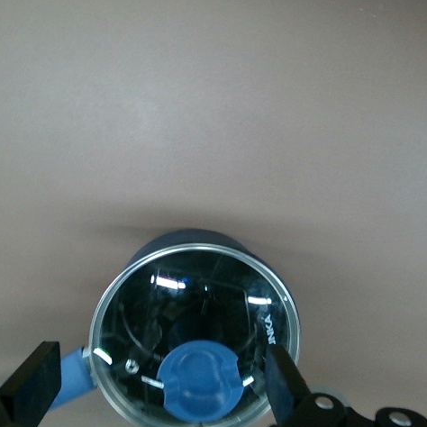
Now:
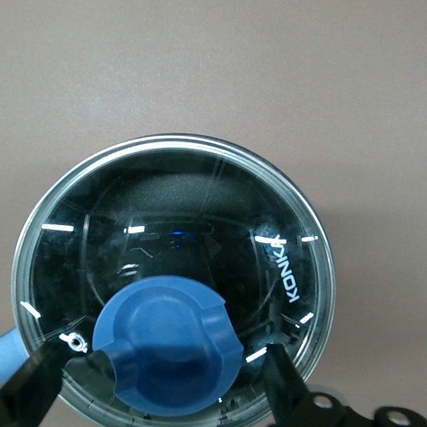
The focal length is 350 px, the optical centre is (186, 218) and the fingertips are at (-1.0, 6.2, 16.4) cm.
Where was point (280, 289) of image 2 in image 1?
[262, 337]
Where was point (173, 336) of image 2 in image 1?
[203, 374]
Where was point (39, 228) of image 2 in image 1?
[108, 301]
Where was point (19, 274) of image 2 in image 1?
[95, 330]
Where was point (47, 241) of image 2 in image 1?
[115, 305]
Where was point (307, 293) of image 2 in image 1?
[282, 338]
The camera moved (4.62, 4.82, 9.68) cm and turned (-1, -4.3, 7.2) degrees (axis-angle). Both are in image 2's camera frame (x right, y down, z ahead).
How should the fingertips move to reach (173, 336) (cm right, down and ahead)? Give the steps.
Same point in image 1: (203, 374)
Lens distortion: small
With the camera's turn undone = (203, 374) rotated by (1, 4.3, -7.2) degrees = (248, 363)
Parallax in x = 248 - 173 = 75 px
Pixels from centre = 248 - 186 = 62 px
Depth = (focal length × move right - pixels from centre × move ahead) / parallax = (350 × 4.62 - 62 × 9.68) / 75 = (1617 - 600.16) / 75 = 1016.84 / 75 = 13.6 cm
Right of the camera = (x - centre x) × depth / focal length = (173 - 186) × 13.6 / 350 = -0.5 cm
Down from the camera = (y - centre y) × depth / focal length = (336 - 218) × 13.6 / 350 = 4.6 cm
From the fingertips = (right, down, depth) - fingertips = (-0.5, 4.6, 13.6) - (-1.0, 6.2, 16.4) = (0.5, -1.6, -2.8) cm
Is that point where the fingertips would close? no
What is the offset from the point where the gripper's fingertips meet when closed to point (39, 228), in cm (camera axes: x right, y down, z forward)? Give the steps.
Same point in image 1: (108, 301)
Lens distortion: small
With the camera's turn undone = (108, 301) rotated by (1, 4.3, -7.2) degrees = (146, 301)
Parallax in x = 146 - 39 = 107 px
Pixels from centre = 146 - 186 = -40 px
Depth = (focal length × move right - pixels from centre × move ahead) / parallax = (350 × 4.62 - (-40) × 9.68) / 107 = (1617 - (-387.2)) / 107 = 2004.2 / 107 = 18.7 cm
Right of the camera = (x - centre x) × depth / focal length = (39 - 186) × 18.7 / 350 = -7.9 cm
Down from the camera = (y - centre y) × depth / focal length = (228 - 218) × 18.7 / 350 = 0.5 cm
From the fingertips = (right, down, depth) - fingertips = (-7.9, 0.5, 18.7) - (-1.0, 6.2, 16.4) = (-6.9, -5.7, 2.3) cm
Is that point where the fingertips would close? no
